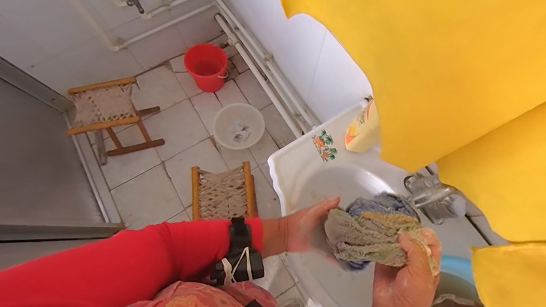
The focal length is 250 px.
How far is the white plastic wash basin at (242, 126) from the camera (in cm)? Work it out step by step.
Opposite edges: (212, 126), (265, 126)
Actual size ≈ 31.3 cm
Apparent size = 265 - 212 = 53 px
Depth = focal length * actual size / apparent size = 250 * 31.3 / 53 = 147.6 cm
